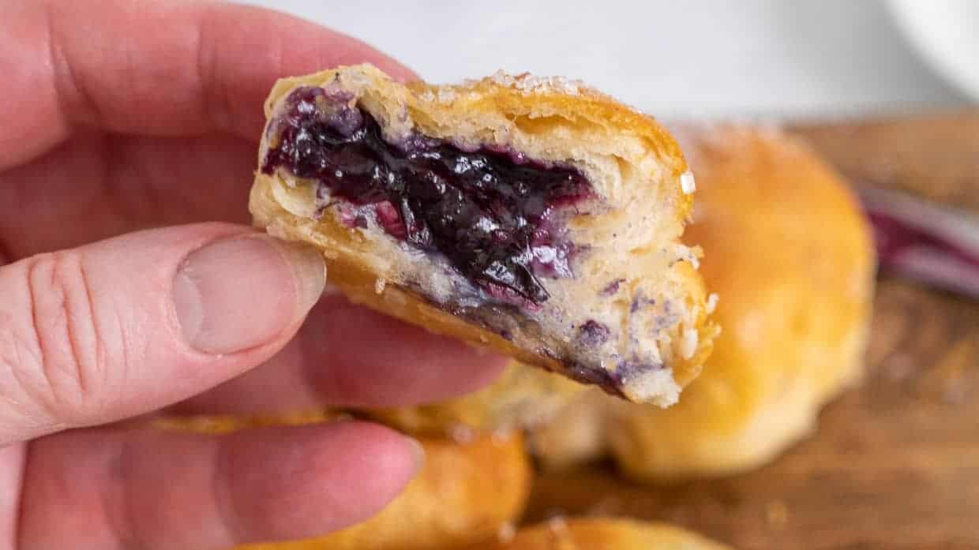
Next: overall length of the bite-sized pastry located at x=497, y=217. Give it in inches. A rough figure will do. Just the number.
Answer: 2
